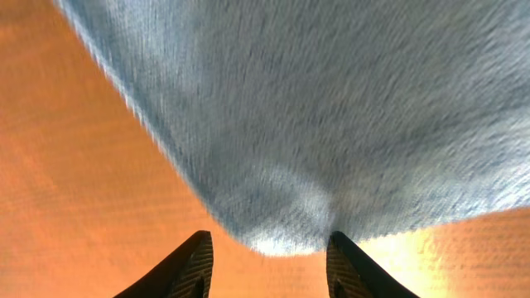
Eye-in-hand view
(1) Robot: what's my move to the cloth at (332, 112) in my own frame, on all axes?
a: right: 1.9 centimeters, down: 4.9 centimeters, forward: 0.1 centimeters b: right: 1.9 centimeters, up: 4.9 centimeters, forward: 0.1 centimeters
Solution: b
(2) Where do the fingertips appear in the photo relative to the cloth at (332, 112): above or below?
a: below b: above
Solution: a
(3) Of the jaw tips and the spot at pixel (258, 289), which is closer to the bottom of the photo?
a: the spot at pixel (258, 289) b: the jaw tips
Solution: a
